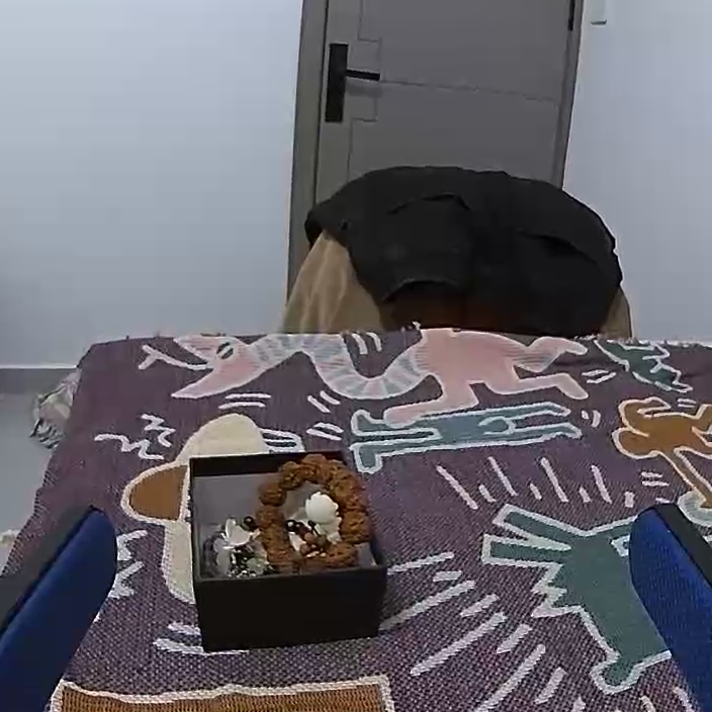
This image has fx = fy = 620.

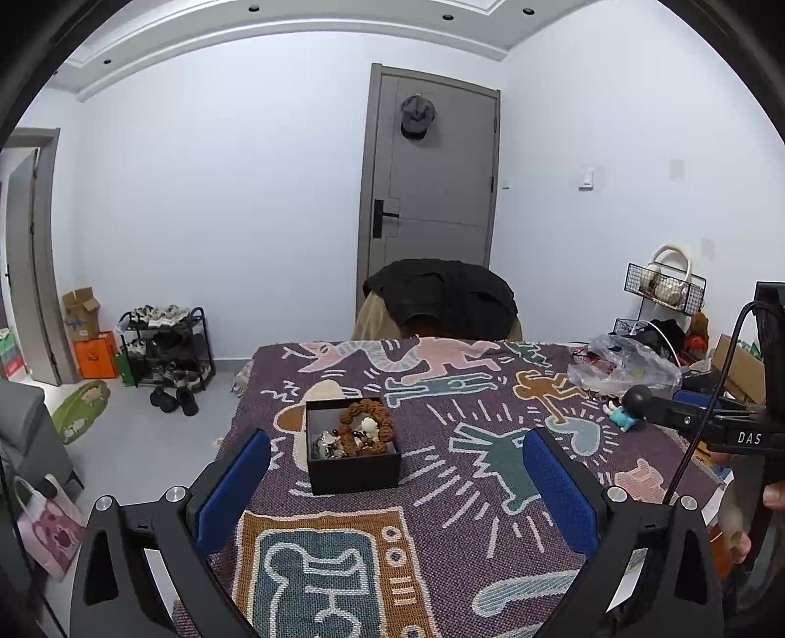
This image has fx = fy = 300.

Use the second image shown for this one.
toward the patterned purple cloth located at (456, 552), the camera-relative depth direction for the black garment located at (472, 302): closer
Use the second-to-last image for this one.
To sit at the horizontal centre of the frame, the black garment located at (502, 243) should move left.
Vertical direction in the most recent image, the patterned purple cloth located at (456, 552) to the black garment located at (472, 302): up.
